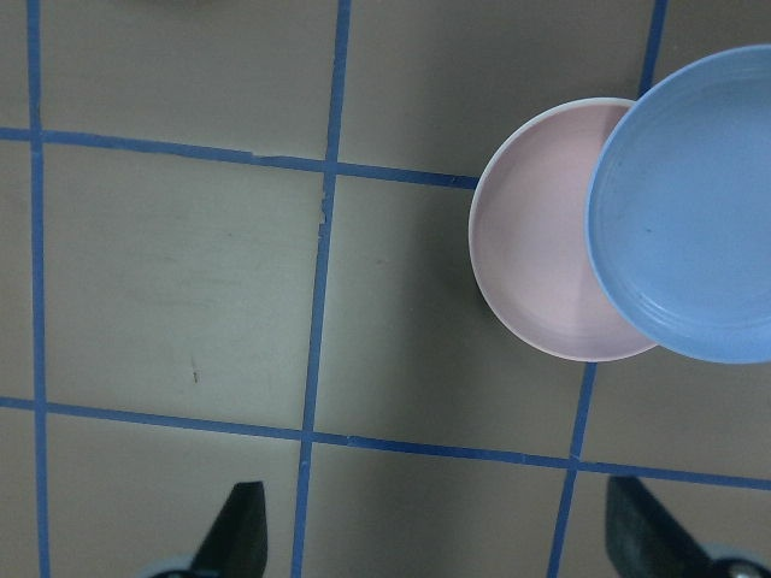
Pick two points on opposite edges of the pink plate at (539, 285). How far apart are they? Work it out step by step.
Actual size ≈ 19.7 cm
Edges: (545, 110), (566, 358)
Size in the image = √((566 - 545)² + (358 - 110)²) = 249 px
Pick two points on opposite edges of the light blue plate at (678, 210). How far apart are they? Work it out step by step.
Actual size ≈ 19.8 cm
Edges: (678, 71), (678, 352)
Size in the image = 352 - 71 = 281 px
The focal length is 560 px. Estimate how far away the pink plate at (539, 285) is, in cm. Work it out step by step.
Depth = focal length · actual size / size in the image = 560 · 19.7 / 249 = 44.3 cm
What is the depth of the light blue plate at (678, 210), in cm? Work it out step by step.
Depth = focal length · actual size / size in the image = 560 · 19.8 / 281 = 39.5 cm
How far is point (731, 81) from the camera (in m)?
0.383
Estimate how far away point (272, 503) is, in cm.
52.4
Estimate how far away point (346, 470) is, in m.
0.516
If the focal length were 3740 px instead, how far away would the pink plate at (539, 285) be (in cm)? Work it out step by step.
Depth = focal length · actual size / size in the image = 3740 · 19.7 / 249 = 295.9 cm
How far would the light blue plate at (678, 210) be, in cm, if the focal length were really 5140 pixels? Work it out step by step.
Depth = focal length · actual size / size in the image = 5140 · 19.8 / 281 = 362.2 cm
